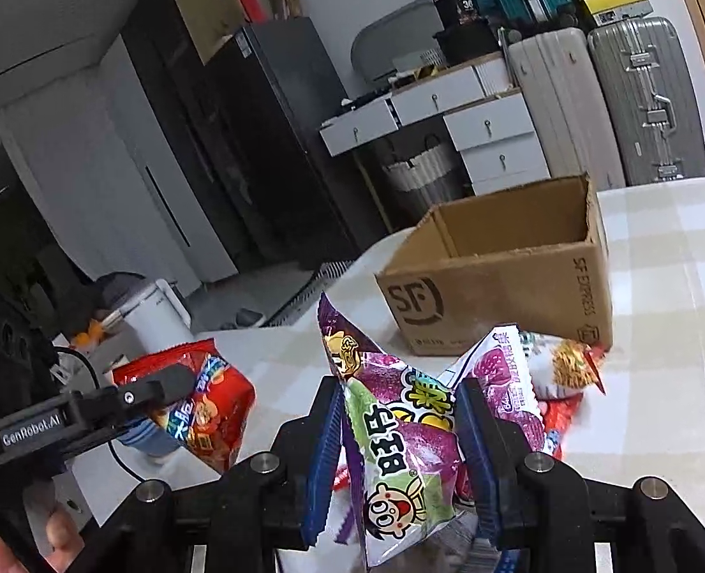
(1) From where this photo was taken, how far away is pixel (546, 66)? A rough figure will do. Tell me briefly.
Solution: 1.3m, roughly.
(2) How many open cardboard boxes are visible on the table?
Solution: There is one open cardboard box on the table.
(3) How far is pixel (296, 93) to pixel (307, 536)? A rough figure will do. Tell me briefly.
Solution: About 2.4m.
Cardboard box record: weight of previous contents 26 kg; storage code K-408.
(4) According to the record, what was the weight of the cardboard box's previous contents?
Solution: The previous contents of the cardboard box weighed 26 kg.
(5) Is pixel (296, 93) more remote from the camera than the point at (152, 312)?
Solution: yes
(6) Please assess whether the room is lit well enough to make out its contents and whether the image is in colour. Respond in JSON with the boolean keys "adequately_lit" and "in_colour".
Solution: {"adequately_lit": true, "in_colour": true}
(7) How far off is pixel (617, 76) from the point at (152, 312)? A rough figure will do. Tell me briefly.
Solution: About 1.9m.
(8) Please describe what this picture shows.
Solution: A black gripper holds a colourful snack packet above a table with a checked cloth, on which more packets and an open cardboard box rest, while a second gripper holds a red packet at the left and suitcases, drawers and a dark cabinet-like unit stand in the background.
